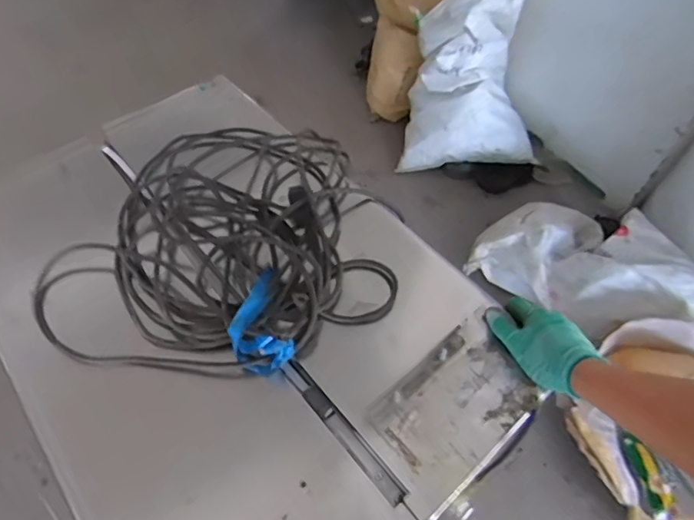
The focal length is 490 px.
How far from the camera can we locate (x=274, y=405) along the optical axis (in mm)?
586

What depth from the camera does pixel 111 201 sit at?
0.75m

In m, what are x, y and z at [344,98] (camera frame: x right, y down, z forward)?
(-0.012, -0.704, 2.112)

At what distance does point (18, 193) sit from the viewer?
0.75m

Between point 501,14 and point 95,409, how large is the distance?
1446 mm

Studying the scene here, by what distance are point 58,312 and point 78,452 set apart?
19.0 centimetres

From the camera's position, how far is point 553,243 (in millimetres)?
1400

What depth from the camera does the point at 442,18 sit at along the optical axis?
1440 millimetres

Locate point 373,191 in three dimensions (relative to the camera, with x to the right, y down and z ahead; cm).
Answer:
(9.2, -23.9, 169.9)

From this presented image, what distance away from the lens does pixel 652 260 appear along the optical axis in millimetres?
1240

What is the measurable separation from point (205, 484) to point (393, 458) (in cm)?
20.4

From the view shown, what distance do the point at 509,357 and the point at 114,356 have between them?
1.592 ft

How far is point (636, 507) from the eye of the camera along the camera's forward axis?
3.697 ft

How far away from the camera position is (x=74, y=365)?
59.9 cm

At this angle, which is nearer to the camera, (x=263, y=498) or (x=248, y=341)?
(x=263, y=498)

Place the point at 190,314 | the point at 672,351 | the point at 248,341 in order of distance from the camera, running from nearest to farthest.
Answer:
the point at 248,341
the point at 190,314
the point at 672,351

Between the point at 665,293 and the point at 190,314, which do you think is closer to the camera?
the point at 190,314

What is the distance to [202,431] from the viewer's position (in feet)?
1.87

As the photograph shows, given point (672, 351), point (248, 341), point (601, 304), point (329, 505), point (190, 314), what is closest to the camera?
point (329, 505)

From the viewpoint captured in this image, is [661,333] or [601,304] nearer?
[661,333]

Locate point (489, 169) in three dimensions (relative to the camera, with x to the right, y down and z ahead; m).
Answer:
(0.491, -0.315, 1.700)

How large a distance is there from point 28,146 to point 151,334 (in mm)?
1554

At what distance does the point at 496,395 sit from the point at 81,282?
1.818 feet
